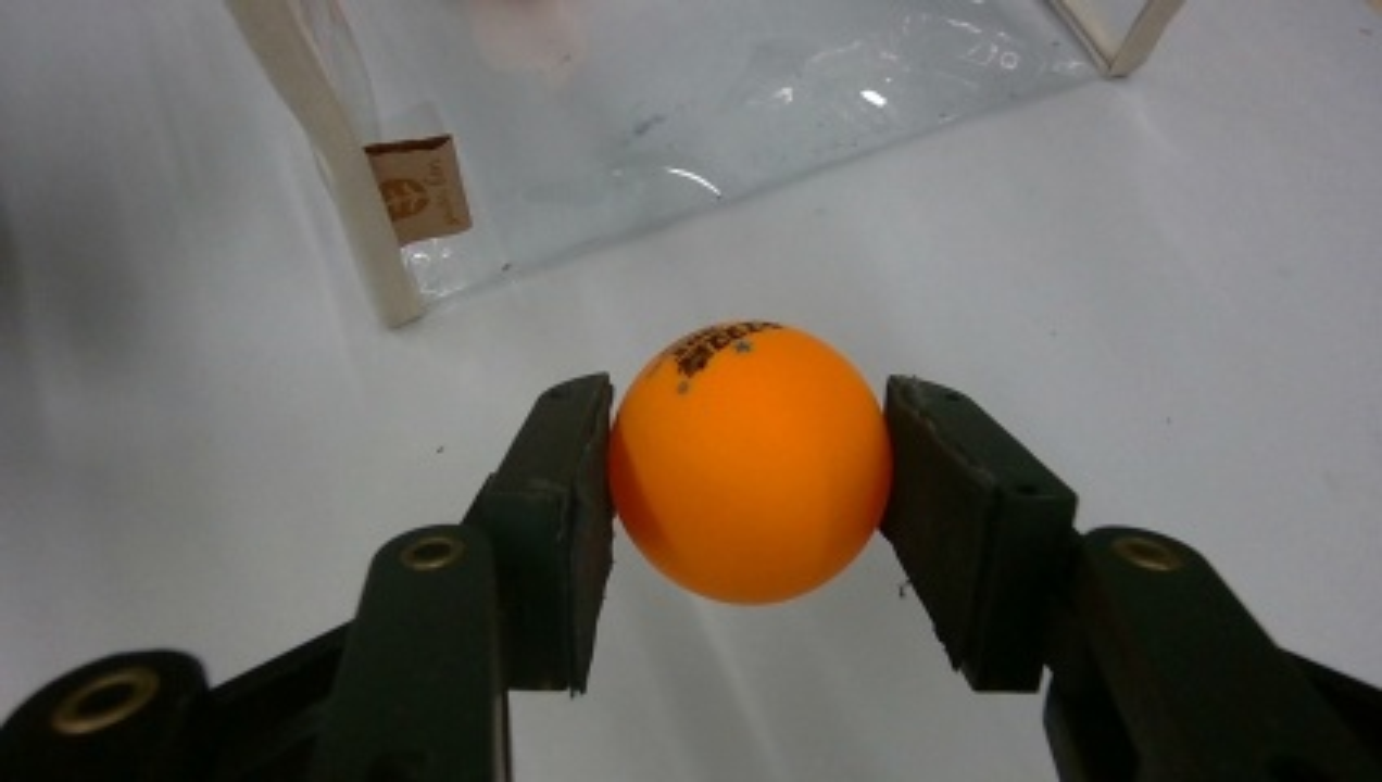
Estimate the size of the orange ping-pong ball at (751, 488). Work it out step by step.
Actual size: about 3.2 cm
Edges: (751, 324), (751, 604)
Apparent size = 604 - 324 = 280 px
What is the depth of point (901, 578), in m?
0.167
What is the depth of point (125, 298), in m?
0.185
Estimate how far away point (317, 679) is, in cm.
6.6
